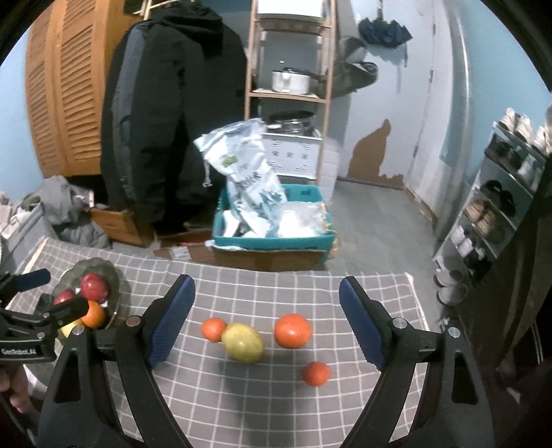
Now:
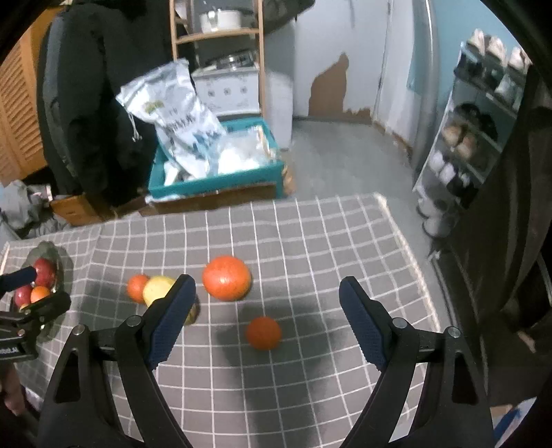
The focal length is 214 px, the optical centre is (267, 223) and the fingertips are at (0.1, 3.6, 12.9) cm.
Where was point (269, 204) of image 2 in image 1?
[326, 274]
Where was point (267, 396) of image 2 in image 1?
[312, 420]
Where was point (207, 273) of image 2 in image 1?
[279, 326]
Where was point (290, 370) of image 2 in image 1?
[331, 402]
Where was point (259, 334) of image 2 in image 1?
[314, 374]
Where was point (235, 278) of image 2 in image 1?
[301, 332]
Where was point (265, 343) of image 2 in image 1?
[317, 381]
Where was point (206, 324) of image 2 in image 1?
[268, 364]
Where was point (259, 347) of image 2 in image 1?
[311, 384]
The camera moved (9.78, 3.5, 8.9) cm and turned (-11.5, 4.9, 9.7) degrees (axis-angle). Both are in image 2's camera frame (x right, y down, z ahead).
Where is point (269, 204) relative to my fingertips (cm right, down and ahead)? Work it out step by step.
In image 1: (326, 274)
Lens distortion: too large to triangulate
Depth ≈ 38.2 cm
Right of the camera = (x - centre x) * depth / focal length = (269 - 267) * 38.2 / 214 = 0.4 cm
Down from the camera = (y - centre y) * depth / focal length = (204 - 223) * 38.2 / 214 = -3.4 cm
From the fingertips = (right, down, depth) - fingertips = (0.4, -3.4, 38.2) - (0.1, 3.6, 12.9) = (0.3, -7.0, 25.3) cm
If I closed now, would that point be between the fingertips? no
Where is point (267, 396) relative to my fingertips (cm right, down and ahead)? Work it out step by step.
In image 1: (312, 420)
Lens distortion: too large to triangulate
Depth ≈ 19.9 cm
Right of the camera ≈ 0.1 cm
Down from the camera ≈ 21.5 cm
From the fingertips = (right, down, depth) - fingertips = (0.1, 21.5, 19.9) - (0.1, 3.6, 12.9) = (0.0, 17.9, 7.0) cm
If I closed now, would that point be between the fingertips? no
